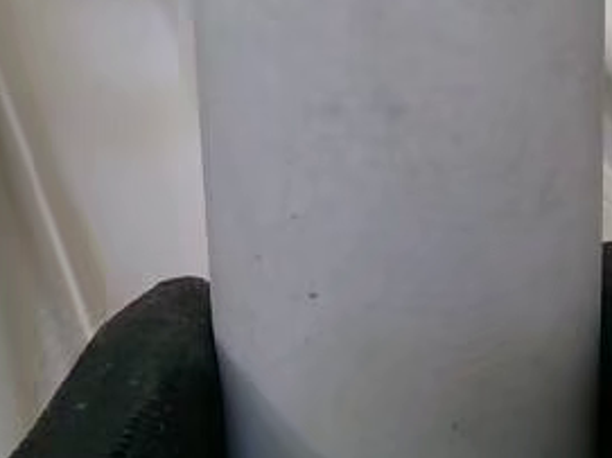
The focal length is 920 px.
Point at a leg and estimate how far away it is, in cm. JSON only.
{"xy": [391, 159], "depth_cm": 6.7}
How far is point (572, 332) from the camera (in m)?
0.07
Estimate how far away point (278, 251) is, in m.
0.07
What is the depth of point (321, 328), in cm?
7.1
